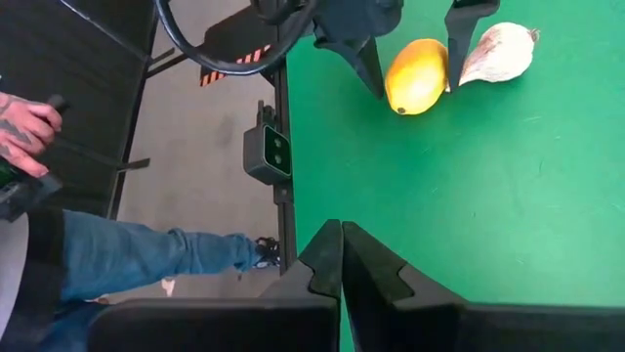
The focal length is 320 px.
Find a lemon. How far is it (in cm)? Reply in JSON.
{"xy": [415, 81], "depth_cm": 24.7}
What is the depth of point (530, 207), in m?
0.22
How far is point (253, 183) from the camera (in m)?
1.43
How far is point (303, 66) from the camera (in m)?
0.37
